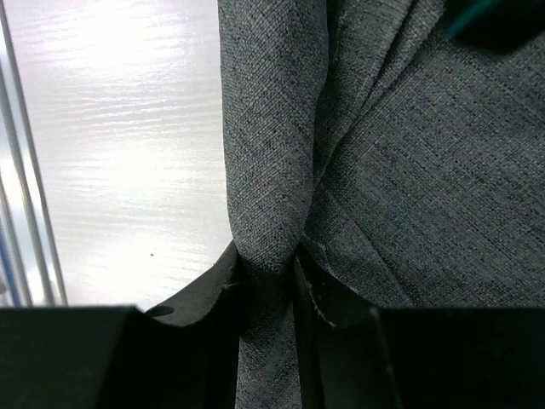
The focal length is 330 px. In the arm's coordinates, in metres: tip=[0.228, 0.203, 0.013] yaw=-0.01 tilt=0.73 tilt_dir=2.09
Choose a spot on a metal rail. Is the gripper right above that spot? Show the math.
Metal rail: at (21, 213)
Going straight down, the gripper lands at: (273, 245)
Error right in the image ≈ -0.205 m
Error up in the image ≈ -0.008 m (measured parallel to the ground, though from here the point appears above the landing spot)
Image right, in the arm's axes = (cos(yaw), sin(yaw)) = (cos(-0.01), sin(-0.01)) = (1.000, -0.010)
Image up, in the arm's axes = (-sin(yaw), cos(yaw)) = (0.010, 1.000)
Move = error right × image right + error up × image up = -0.205 × (1.000, -0.010) + (-0.008) × (0.010, 1.000) = (-0.205, -0.006) m
Target = tip + move = (0.228, 0.203) + (-0.205, -0.006) = (0.023, 0.197) m
Length of the move = √((-0.205)² + (-0.006)²) = 0.205 m
Lined up (within 0.02 m)? 0.205 ≥ 0.02, so no
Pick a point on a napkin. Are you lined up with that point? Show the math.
Napkin: at (273, 169)
Going straight down, the gripper lands at: (273, 245)
Error right in the image ≈ 0.014 m
Error up in the image ≈ 0.041 m
Image right, in the arm's axes = (cos(yaw), sin(yaw)) = (cos(-0.01), sin(-0.01)) = (1.000, -0.010)
Image up, in the arm's axes = (-sin(yaw), cos(yaw)) = (0.010, 1.000)
Move = error right × image right + error up × image up = 0.014 × (1.000, -0.010) + 0.041 × (0.010, 1.000) = (0.014, 0.041) m
Target = tip + move = (0.228, 0.203) + (0.014, 0.041) = (0.242, 0.244) m
Length of the move = √(0.014² + 0.041²) = 0.043 m
Lined up (within 0.02 m)? 0.043 ≥ 0.02, so no
